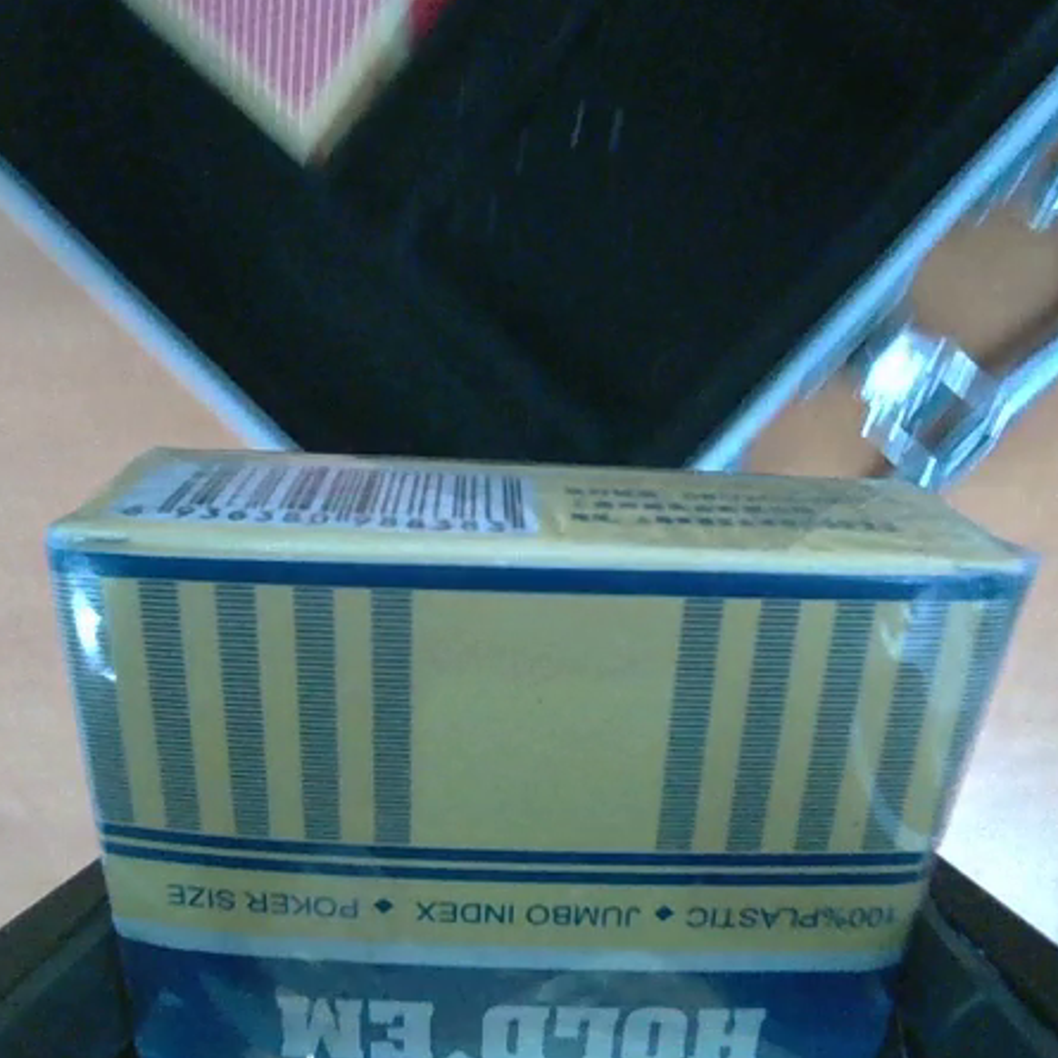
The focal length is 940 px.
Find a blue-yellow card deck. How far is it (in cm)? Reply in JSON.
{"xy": [540, 719], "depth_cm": 6.6}
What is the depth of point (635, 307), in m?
0.204
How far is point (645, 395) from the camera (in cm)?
20.4
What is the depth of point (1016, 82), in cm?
17.1
